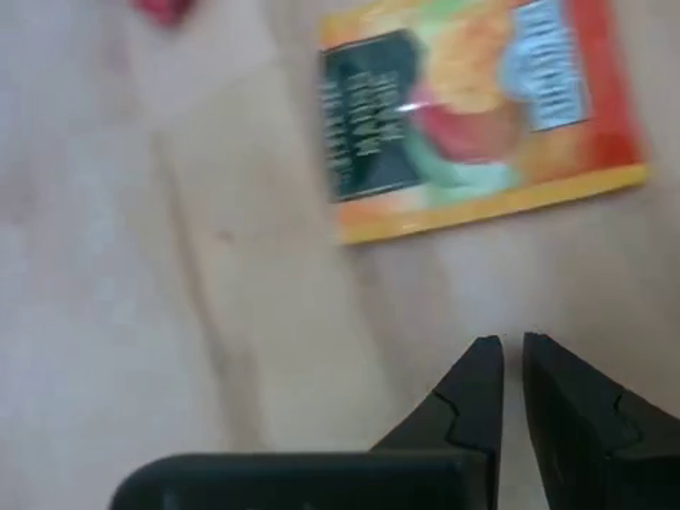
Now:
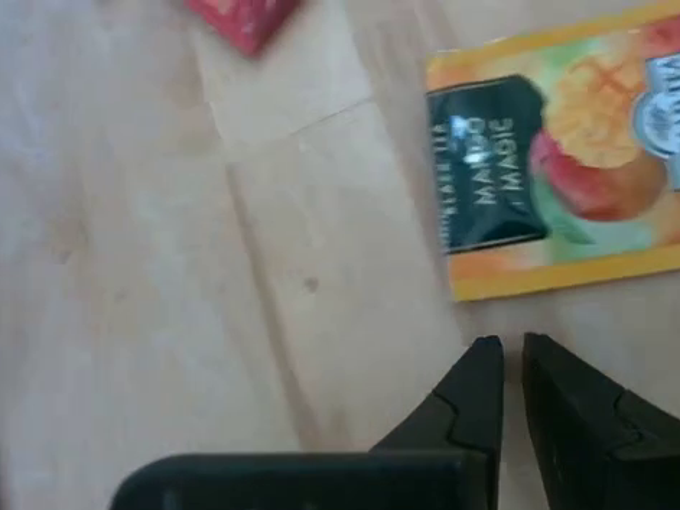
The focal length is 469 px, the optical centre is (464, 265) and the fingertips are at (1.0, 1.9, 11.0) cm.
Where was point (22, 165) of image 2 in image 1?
out of view
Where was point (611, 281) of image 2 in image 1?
[481, 220]
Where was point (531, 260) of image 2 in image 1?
[410, 205]
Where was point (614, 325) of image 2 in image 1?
[485, 263]
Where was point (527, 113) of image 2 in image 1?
[409, 65]
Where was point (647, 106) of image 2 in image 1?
[514, 52]
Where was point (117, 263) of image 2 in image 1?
[61, 231]
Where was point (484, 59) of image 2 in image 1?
[372, 17]
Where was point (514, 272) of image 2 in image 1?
[396, 216]
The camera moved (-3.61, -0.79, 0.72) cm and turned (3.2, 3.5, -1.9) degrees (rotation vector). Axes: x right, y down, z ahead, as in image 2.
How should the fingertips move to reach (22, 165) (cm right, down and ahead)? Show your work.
Match in image 1: out of view, so can't triangulate
Depth by eye ≈ 14.6 cm
Right of the camera = (x − centre x) × depth ÷ focal length = (22 − 464) × 14.6 ÷ 469 = -13.8 cm
Down from the camera = (y − centre y) × depth ÷ focal length = (165 − 265) × 14.6 ÷ 469 = -3.1 cm
Offset = (right, down, depth) − fingertips = (-13.8, -3.1, 14.6) − (1.0, 1.9, 11.0) = (-14.8, -5.0, 3.6) cm
Is that point where the fingertips would close? no
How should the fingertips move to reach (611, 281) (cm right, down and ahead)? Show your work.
Match in image 1: (481, 220)
Lens distortion: small
With the camera's turn undone = (481, 220) rotated by (-3.2, -3.5, 1.9) degrees = (453, 246)
Shift in x = 453 − 611 = -158 px
Pixels from centre = 453 − 464 = -11 px
Depth = (focal length × move right − pixels from centre × move ahead) ÷ shift = (469 × (-3.61) − (-11) × 0.72) ÷ (-158) = (-1693.09 − (-7.92)) ÷ (-158) = -1685.17 ÷ (-158) = 10.7 cm
Right of the camera = (x − centre x) × depth ÷ focal length = (611 − 464) × 10.7 ÷ 469 = 3.4 cm
Down from the camera = (y − centre y) × depth ÷ focal length = (281 − 265) × 10.7 ÷ 469 = 0.4 cm
Offset = (right, down, depth) − fingertips = (3.4, 0.4, 10.7) − (1.0, 1.9, 11.0) = (2.4, -1.5, -0.3) cm
Is that point where the fingertips would close? maybe
